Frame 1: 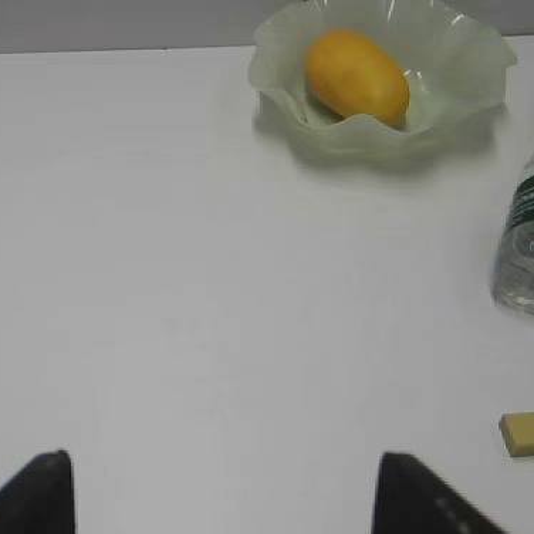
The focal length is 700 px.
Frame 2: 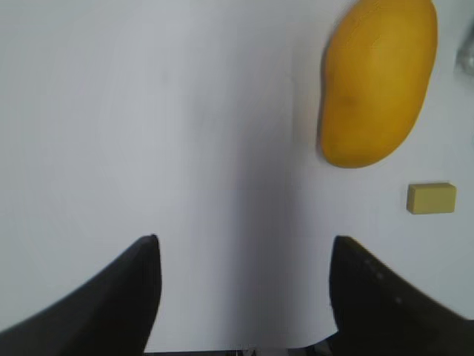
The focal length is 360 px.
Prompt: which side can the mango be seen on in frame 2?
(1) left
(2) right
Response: (2) right

